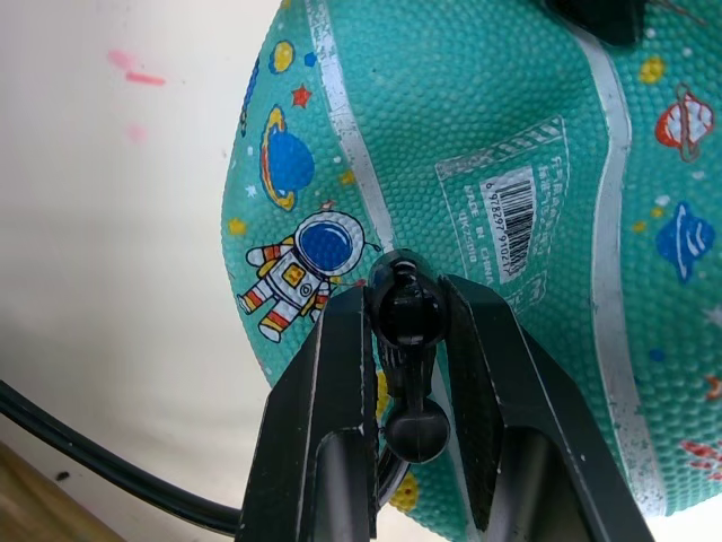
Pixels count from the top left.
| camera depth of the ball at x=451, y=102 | 110 millimeters. |
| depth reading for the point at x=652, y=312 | 81 millimeters. |
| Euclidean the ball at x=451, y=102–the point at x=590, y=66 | 32 millimeters. |
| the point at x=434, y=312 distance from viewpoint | 94 millimeters. |
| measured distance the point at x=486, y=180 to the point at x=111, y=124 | 157 millimeters. |
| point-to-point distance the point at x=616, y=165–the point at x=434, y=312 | 53 millimeters. |
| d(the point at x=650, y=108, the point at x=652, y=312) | 46 millimeters. |
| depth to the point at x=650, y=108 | 95 millimeters. |
